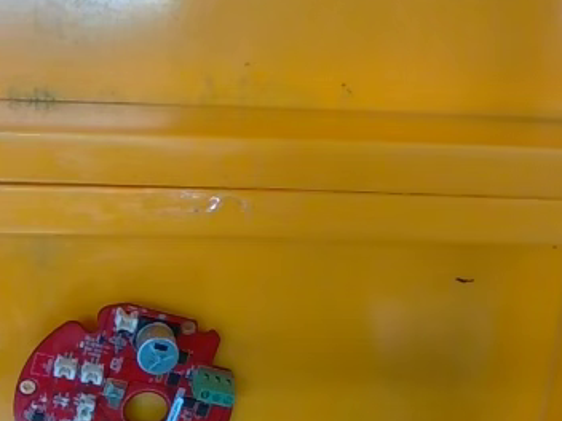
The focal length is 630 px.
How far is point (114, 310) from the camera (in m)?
0.25
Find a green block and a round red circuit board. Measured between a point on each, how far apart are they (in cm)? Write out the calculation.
Green block: pixel (213, 388), depth ≈ 26.3 cm
Round red circuit board: pixel (74, 397), depth ≈ 25.9 cm
Gap across the image ≈ 5.7 cm
Depth gap = 26.3 − 25.9 = 0.4 cm
Distance = √(gap across the image² + depth gap²) = √(5.7² + 0.4²) = 5.7 cm
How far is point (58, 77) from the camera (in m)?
0.24
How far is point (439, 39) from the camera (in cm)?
23.8
